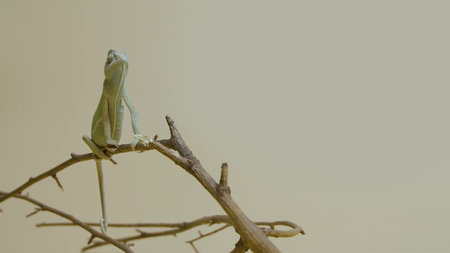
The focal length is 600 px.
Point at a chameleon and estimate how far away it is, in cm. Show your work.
Location: (111, 120)
Endpoints: (101, 231), (118, 53)
Size in the image = sqrt((118 - 101)**2 + (231 - 53)**2) = 179 px
Real size ~ 17.5 cm
Depth = focal length * real size / size in the image = 600 * 17.5 / 179 = 58.7 cm
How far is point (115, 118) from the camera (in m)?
0.589
